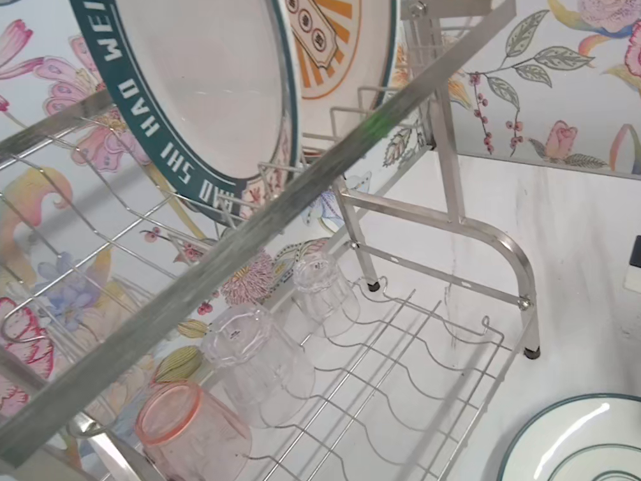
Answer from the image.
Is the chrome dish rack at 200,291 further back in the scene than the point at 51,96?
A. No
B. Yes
A

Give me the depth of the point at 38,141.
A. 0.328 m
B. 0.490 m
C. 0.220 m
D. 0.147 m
A

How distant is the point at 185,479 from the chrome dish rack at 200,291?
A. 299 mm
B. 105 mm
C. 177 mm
A

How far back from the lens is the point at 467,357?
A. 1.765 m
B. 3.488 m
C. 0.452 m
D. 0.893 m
C

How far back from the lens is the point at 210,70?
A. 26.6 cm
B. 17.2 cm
A

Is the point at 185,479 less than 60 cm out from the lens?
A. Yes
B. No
A

